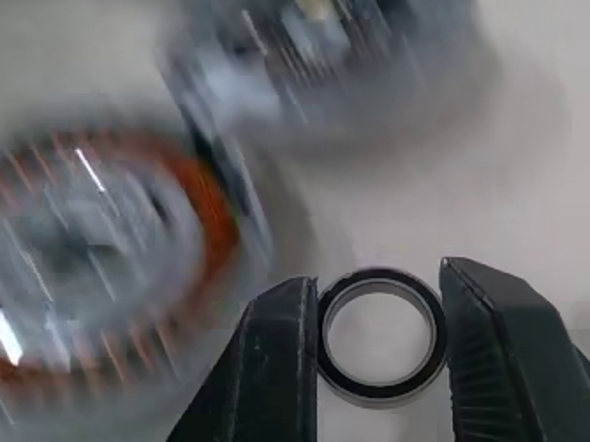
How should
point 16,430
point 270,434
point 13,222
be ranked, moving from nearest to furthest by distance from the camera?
point 270,434
point 16,430
point 13,222

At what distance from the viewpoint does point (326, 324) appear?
0.339 feet

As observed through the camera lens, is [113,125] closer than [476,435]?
No

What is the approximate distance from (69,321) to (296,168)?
0.242ft

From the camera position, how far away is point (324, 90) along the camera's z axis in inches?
7.12

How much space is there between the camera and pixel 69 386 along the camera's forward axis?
0.452 ft

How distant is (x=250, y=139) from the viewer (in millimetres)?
194

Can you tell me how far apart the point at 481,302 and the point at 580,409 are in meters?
0.019

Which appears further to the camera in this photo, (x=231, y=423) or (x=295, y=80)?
(x=295, y=80)

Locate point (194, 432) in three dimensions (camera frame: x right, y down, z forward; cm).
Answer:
(-1.0, 2.1, 6.9)

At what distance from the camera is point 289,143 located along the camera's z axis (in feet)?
0.641

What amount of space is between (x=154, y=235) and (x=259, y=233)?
0.025 m

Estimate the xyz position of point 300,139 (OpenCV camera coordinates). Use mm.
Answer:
(2, -23, 195)

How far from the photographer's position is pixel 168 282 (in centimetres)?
15.1

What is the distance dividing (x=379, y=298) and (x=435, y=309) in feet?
0.103

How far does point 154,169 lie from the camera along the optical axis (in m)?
0.168

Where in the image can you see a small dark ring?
[377,333]

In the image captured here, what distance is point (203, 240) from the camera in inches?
6.20
